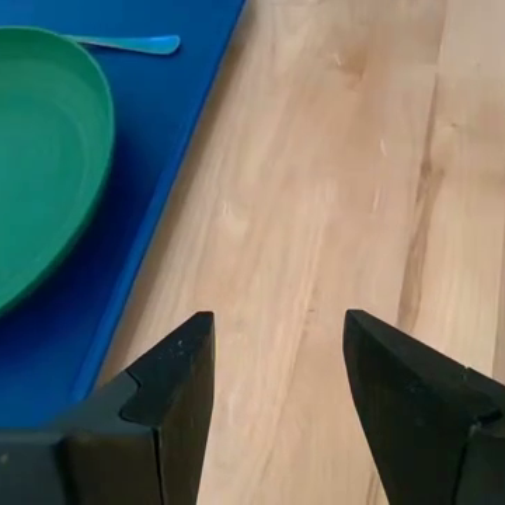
> Picture the gripper moving 30 centimeters forward the way it points: would its fingertips end up short of the tray at pixel <2, 378>? (Y/N)
N
> Alignment check: must the tray at pixel <2, 378> move left or right in the picture to be in line with the fixed gripper?
right
